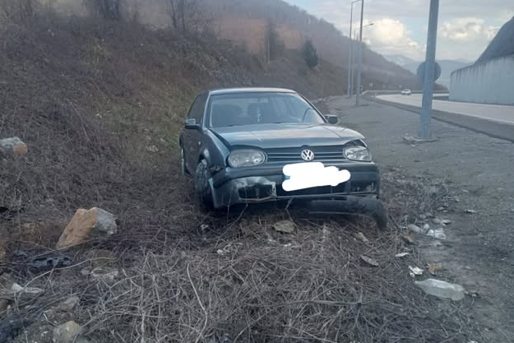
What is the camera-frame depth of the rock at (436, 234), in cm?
469.5
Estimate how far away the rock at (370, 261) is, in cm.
376.0
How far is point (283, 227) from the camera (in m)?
4.215
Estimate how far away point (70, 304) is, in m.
3.018
